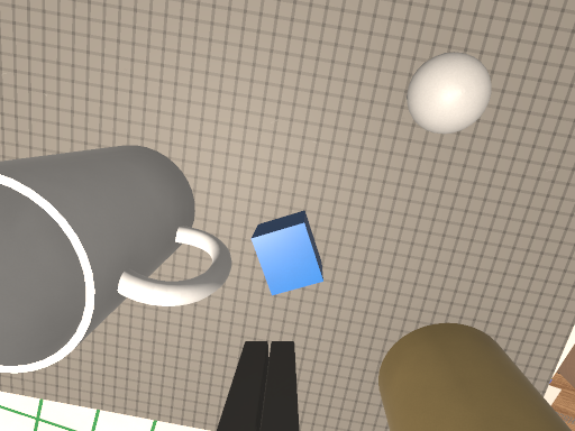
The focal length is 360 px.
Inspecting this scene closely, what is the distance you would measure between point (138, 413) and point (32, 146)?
20.4cm

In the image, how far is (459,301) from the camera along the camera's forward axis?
9.30 inches

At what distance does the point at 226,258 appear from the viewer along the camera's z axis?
0.180 metres

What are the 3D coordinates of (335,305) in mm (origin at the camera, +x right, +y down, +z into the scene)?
(32, 60, 242)

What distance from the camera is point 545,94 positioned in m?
0.202

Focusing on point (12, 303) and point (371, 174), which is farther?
point (371, 174)

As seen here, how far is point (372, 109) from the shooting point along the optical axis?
0.209 m

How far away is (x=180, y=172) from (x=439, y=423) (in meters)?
0.194

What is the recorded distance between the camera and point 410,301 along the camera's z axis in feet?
0.782

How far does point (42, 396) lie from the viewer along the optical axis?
275 millimetres

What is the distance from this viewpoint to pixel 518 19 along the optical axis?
194 mm

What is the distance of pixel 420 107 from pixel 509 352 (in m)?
0.180

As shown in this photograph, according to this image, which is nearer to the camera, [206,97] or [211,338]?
[206,97]

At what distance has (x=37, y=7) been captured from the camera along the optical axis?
0.206 m

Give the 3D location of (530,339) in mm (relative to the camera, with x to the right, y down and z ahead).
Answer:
(161, 82, 240)

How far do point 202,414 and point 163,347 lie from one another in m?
0.062

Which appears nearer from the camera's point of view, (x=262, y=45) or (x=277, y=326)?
(x=262, y=45)

